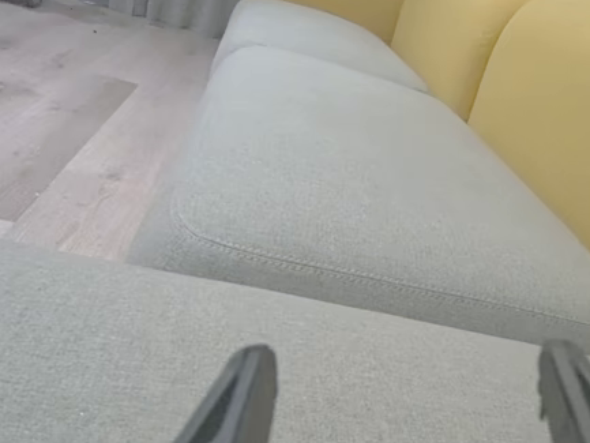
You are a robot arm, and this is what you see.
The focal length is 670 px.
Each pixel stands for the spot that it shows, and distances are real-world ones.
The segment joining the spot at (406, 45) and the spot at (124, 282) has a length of 219.9 centimeters.
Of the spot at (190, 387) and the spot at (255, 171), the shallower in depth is the spot at (190, 387).
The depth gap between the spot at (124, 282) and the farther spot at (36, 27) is 236.3 centimeters.
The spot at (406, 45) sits 247.3 centimeters from the camera.
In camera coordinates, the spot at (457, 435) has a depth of 33.7 centimeters.
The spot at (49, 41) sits 262.0 centimeters from the camera.
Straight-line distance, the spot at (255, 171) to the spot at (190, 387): 42.7 centimeters.
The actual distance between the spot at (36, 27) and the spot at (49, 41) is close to 23.6 centimeters.
